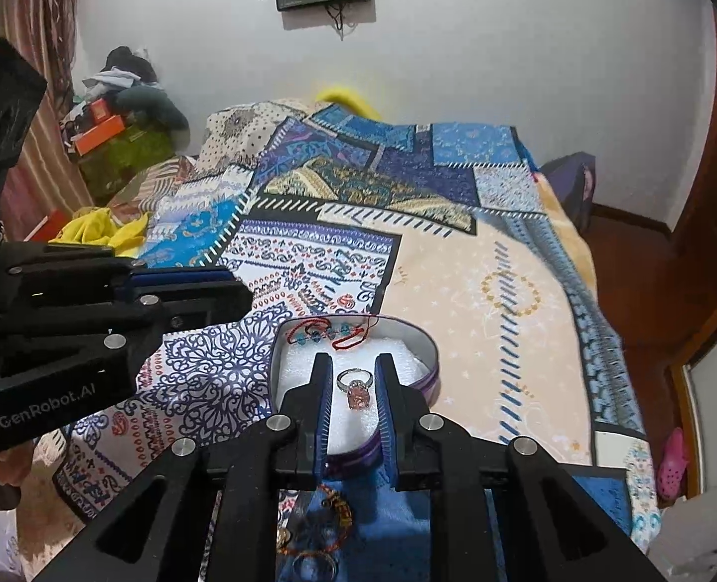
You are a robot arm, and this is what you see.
### how far away is the heart-shaped tin near (428, 352) from the camera in this shot
Roughly is fine.
~17cm

### Need depth of the surface at (166, 108) from the camera. Roughly is fine.
~120cm

### I want to know how far the surface at (175, 153) is from the camera. Roughly is fine.
~150cm

### Check: the pink stone near (356, 390) nearer than 8cm to camera?
no

### If you measured from the camera, would the surface at (113, 456) or the surface at (529, 521) be closer?
the surface at (529, 521)

### What's the distance from my viewpoint to the surface at (251, 400)? Roughly is fine.
~18cm

